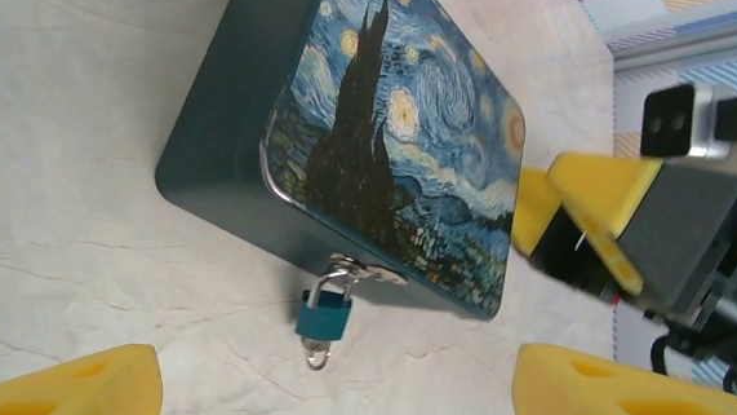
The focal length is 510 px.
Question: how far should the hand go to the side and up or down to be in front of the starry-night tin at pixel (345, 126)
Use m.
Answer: The move is 0.004 m to the right and 0.008 m up.

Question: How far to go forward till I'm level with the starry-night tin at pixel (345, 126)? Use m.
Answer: Something like 0.108 m.

